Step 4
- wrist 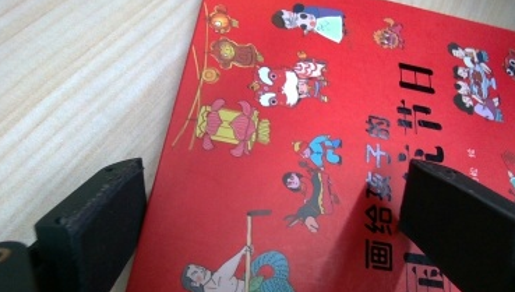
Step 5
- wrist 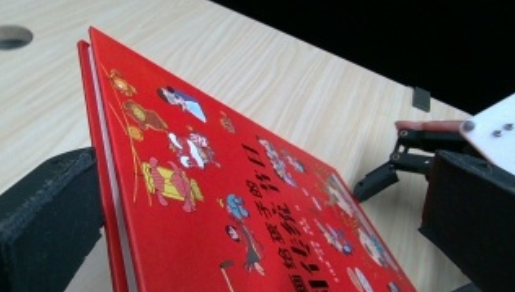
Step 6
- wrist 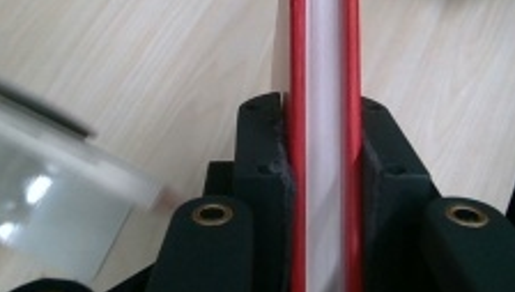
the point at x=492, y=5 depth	427 mm
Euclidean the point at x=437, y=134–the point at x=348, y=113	336 mm
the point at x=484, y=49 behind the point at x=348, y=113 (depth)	328 mm
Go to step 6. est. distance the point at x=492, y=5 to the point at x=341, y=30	399 mm
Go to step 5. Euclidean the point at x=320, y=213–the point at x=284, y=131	156 mm
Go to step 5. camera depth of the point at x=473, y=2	562 mm
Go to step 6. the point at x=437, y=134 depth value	399 mm
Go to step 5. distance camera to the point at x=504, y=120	227 mm
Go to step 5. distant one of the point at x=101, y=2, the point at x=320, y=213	the point at x=101, y=2
